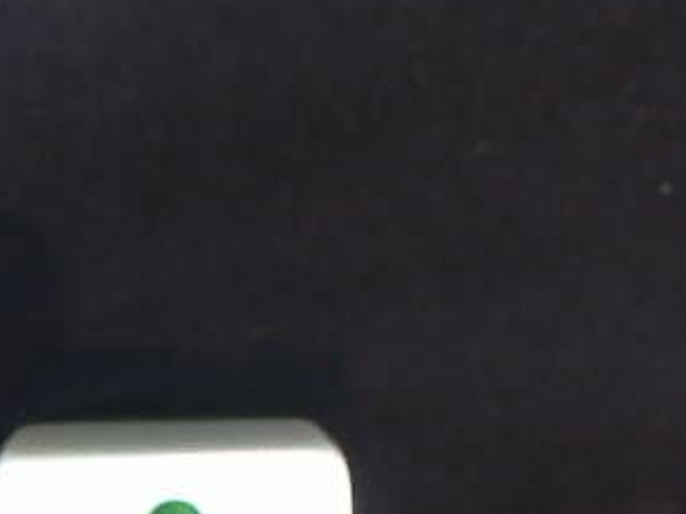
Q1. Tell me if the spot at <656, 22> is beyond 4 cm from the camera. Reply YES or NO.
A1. YES

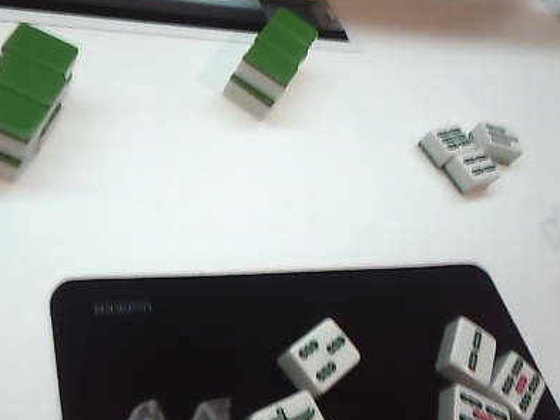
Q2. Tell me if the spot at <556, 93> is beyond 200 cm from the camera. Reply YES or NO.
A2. NO

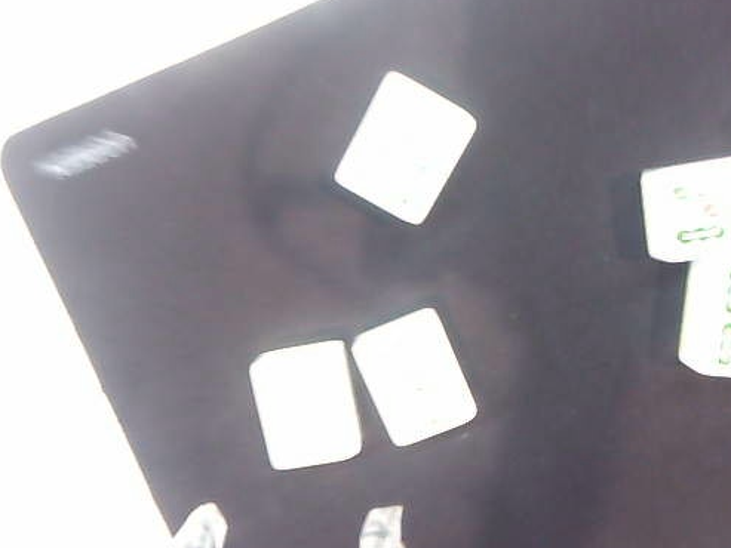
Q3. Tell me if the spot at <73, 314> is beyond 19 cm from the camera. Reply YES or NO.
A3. YES

